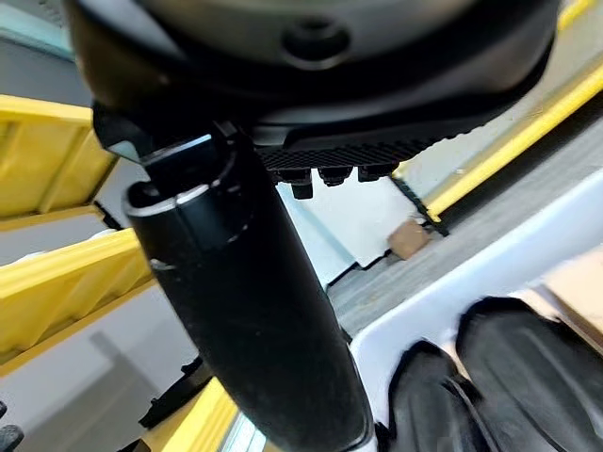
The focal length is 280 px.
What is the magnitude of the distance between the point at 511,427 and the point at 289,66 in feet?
1.335

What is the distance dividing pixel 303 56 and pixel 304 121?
11 mm

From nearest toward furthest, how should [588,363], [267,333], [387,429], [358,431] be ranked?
[267,333] → [358,431] → [588,363] → [387,429]

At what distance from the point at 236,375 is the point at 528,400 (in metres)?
0.376

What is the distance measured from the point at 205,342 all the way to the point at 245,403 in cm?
2.5

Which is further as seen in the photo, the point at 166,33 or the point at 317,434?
the point at 317,434

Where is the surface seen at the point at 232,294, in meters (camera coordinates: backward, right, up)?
(-0.060, -0.014, -0.013)

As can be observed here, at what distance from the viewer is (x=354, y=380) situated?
90mm

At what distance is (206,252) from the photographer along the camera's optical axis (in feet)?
0.182

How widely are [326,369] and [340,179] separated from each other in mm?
64

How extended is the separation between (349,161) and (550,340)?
402mm

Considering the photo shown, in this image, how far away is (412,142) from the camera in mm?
66

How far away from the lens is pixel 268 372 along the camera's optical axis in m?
0.071

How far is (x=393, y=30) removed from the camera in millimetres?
43

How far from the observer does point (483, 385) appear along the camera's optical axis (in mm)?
351

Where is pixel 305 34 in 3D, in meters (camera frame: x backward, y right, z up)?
(-0.043, 0.001, 0.031)

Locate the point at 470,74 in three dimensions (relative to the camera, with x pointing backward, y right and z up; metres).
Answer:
(-0.048, 0.029, 0.028)

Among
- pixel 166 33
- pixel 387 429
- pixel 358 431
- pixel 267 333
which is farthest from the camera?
pixel 387 429

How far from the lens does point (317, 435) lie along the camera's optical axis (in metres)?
0.084

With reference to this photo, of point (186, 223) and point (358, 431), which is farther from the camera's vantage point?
point (358, 431)

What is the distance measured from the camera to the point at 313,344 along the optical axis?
7.3 cm

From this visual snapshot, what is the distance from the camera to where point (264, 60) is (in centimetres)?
4.7

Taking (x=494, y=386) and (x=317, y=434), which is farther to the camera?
(x=494, y=386)
